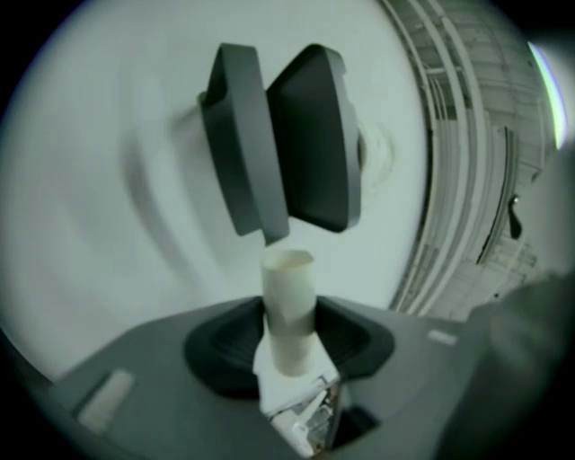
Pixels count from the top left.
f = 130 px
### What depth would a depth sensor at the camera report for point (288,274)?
approx. 74 mm

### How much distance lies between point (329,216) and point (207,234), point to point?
approx. 135 mm

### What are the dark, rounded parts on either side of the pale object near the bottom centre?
The gripper's jaws

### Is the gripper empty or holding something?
It is holding something between its jaws.

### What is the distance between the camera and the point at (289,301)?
approx. 76 mm

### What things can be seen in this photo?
A pale cylinder in a dark gripper, two dark grey angular objects, a white surface and some pale rails or pipes at the right.

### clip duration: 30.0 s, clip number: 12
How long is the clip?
The clip is 30.0 s long.

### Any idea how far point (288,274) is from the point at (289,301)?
approx. 18 mm

